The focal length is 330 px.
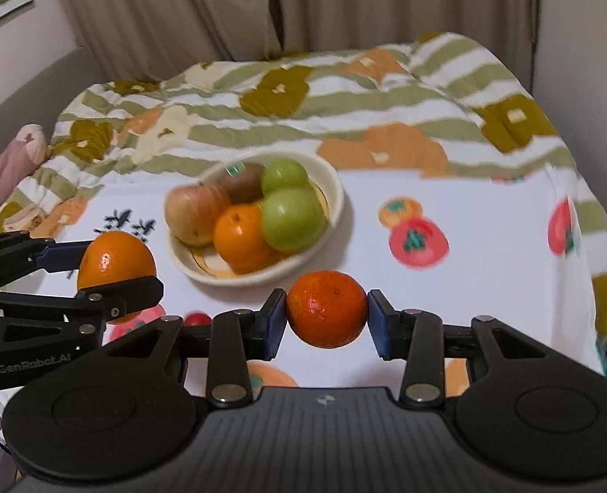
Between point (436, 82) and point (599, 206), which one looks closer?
point (599, 206)

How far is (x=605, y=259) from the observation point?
1.188 feet

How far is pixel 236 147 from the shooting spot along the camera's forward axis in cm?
84.1

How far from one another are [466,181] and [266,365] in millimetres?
293

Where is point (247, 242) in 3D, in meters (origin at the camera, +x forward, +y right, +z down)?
(0.295, -0.051, -0.003)

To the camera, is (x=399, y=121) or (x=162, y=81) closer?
(x=399, y=121)

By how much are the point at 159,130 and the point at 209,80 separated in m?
0.351

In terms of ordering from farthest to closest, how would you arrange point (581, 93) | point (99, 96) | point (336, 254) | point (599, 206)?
1. point (99, 96)
2. point (581, 93)
3. point (599, 206)
4. point (336, 254)

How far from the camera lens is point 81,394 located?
5.1 centimetres

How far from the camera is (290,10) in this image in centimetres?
101.7

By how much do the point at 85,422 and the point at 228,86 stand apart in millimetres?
1261

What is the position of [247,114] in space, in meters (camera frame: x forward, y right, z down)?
(0.926, -0.172, -0.392)

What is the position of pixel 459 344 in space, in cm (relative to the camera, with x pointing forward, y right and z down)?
(8.5, 4.4, 2.9)

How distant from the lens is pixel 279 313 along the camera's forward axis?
121 mm

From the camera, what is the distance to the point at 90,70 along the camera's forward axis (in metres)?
1.287

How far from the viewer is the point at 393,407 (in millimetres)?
55

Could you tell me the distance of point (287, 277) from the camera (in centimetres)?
31.1

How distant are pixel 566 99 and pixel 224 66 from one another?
1280 mm

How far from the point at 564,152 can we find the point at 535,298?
45.9 centimetres

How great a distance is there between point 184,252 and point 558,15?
1.250 meters

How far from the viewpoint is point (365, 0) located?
98.1 centimetres

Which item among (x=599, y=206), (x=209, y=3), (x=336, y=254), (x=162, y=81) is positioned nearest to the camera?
(x=336, y=254)

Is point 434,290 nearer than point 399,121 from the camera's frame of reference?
Yes
